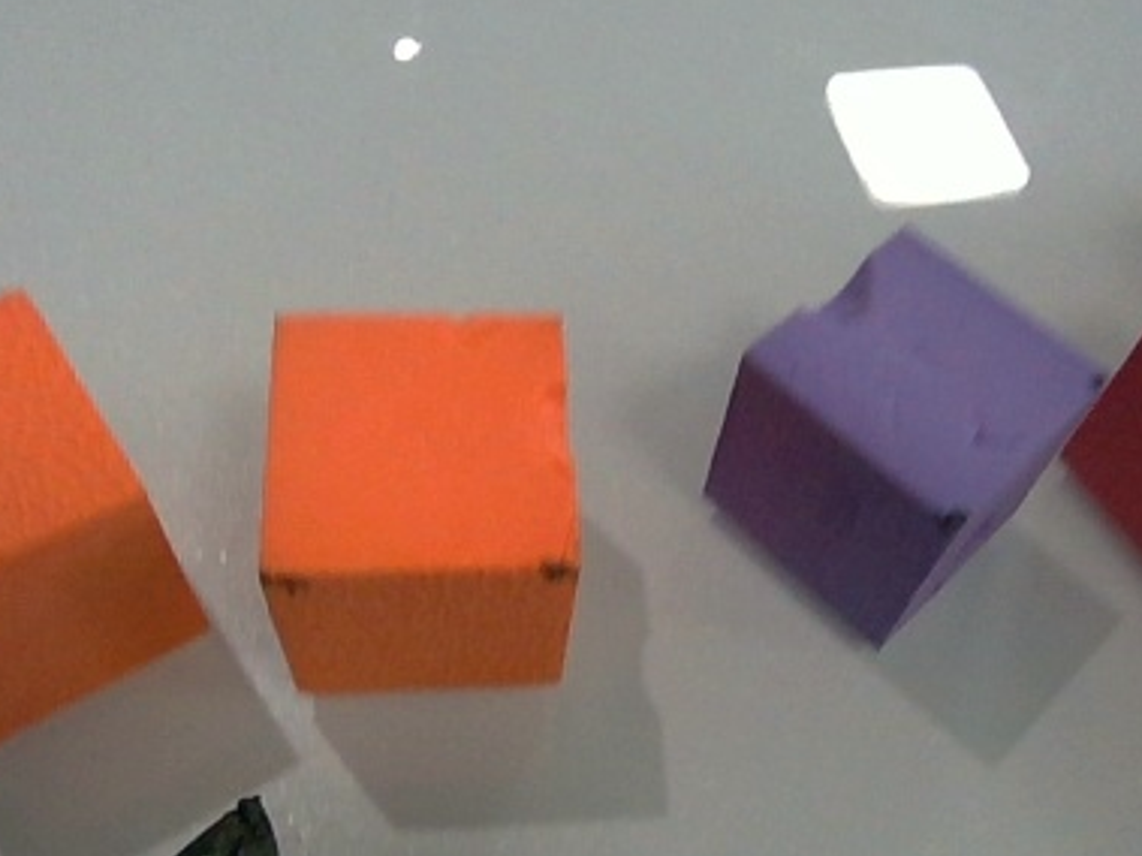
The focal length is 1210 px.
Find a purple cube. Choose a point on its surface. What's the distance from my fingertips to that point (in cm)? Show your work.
Where the fingertips would meet: at (733, 789), depth ≈ 10.2 cm
Purple cube: at (893, 420), depth ≈ 24.9 cm
Ahead = object depth − fingertip depth = 24.9 − 10.2 = 14.7 cm
Right of the fingertips ≈ 4.6 cm
Down from the fingertips ≈ -4.5 cm
Distance = √(ahead² + right² + down²) = √(14.7² + 4.6² + (-4.5)²) = 16.0 cm
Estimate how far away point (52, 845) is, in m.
0.248
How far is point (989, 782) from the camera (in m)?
0.277
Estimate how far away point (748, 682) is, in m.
0.283
